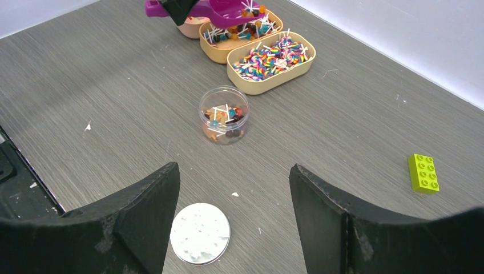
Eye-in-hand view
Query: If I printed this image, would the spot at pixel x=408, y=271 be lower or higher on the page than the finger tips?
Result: Lower
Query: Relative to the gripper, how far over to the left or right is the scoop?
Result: 26 millimetres left
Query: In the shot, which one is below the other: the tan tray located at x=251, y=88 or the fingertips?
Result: The fingertips
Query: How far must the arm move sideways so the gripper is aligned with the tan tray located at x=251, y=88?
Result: 28 millimetres right
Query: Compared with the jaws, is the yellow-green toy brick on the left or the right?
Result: Right
